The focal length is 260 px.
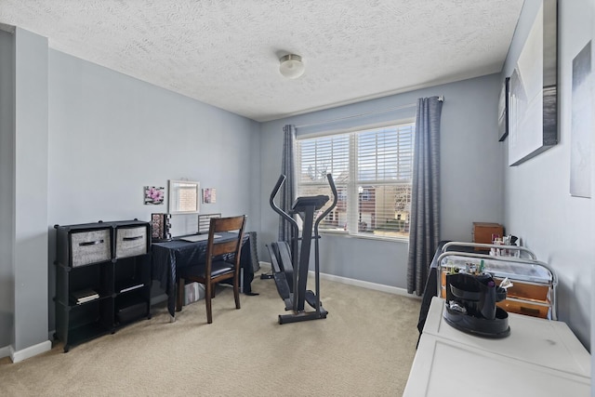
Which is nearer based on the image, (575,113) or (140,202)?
(575,113)

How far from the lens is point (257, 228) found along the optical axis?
443cm

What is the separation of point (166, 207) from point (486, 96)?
149 inches

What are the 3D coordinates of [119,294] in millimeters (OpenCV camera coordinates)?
(-1636, 880, 2373)

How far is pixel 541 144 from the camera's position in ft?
4.17

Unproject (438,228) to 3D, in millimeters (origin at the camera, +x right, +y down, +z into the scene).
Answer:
(1562, 330, 2863)

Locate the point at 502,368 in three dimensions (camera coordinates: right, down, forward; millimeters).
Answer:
(601, 499, 757)

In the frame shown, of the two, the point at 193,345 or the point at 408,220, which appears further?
the point at 408,220

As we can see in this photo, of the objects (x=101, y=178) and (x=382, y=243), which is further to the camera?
(x=382, y=243)

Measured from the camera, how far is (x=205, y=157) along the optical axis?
3.59m

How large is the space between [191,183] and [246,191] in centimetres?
109

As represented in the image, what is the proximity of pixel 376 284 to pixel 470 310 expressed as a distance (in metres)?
2.50

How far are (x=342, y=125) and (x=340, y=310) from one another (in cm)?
242

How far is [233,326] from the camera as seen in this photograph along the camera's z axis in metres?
2.42

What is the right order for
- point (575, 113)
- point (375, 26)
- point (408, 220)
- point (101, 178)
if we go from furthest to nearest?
1. point (408, 220)
2. point (101, 178)
3. point (375, 26)
4. point (575, 113)

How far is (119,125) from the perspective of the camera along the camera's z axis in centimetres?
270

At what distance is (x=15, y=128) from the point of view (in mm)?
1957

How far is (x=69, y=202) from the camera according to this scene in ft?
7.72

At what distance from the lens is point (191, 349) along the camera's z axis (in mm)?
2070

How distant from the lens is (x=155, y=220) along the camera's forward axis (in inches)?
116

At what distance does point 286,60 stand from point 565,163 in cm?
210

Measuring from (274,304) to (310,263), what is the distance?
1.10m

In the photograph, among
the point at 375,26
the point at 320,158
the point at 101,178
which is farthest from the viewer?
the point at 320,158
